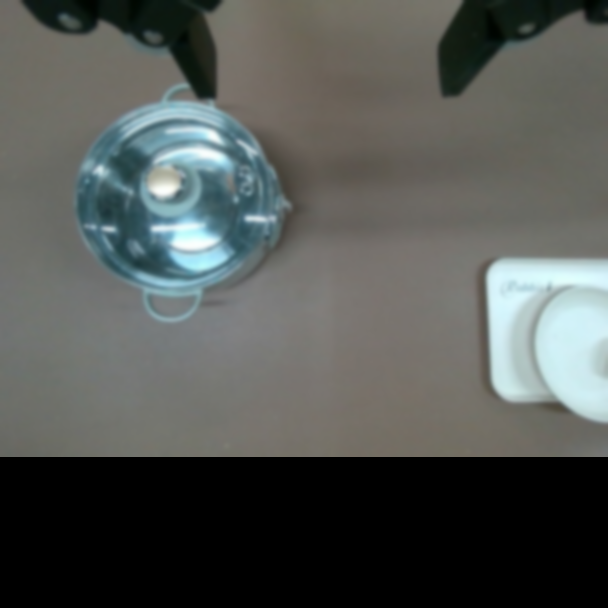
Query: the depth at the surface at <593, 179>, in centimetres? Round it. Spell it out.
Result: sixty-five centimetres
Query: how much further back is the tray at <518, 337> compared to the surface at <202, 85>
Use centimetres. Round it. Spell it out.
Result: forty-seven centimetres
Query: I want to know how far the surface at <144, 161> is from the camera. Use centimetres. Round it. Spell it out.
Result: fifty-three centimetres
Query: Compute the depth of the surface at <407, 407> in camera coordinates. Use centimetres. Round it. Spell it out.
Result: fifty-eight centimetres
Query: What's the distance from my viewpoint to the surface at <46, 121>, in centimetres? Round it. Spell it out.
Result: sixty centimetres
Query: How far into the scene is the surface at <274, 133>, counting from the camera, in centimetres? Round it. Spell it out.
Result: sixty-two centimetres
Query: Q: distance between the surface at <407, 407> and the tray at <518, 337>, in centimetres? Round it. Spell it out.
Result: twenty-one centimetres
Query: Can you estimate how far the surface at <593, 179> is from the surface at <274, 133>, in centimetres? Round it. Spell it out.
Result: fifty-five centimetres
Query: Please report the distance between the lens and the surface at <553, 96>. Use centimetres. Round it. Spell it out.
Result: sixty-seven centimetres
